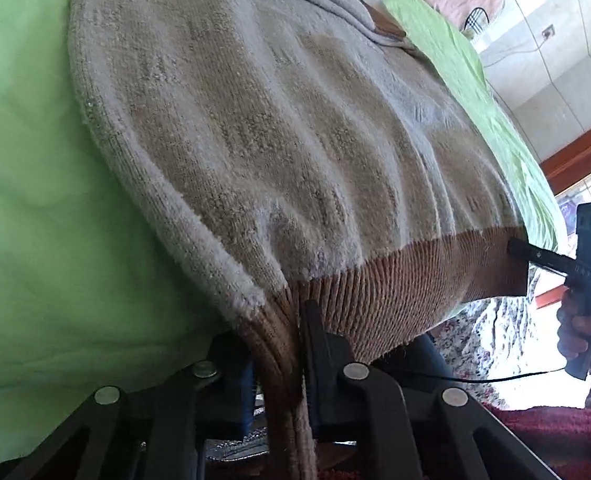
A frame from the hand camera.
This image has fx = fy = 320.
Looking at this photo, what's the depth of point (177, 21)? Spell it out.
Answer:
Thirteen centimetres.
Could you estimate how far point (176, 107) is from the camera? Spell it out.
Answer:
Eleven centimetres.
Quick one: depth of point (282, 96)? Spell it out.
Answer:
Fifteen centimetres.
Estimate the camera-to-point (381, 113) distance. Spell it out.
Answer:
Twenty-two centimetres.
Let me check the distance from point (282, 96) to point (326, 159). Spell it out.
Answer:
Four centimetres.
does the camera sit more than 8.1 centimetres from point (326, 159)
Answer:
Yes.
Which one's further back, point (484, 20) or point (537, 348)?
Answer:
Point (537, 348).
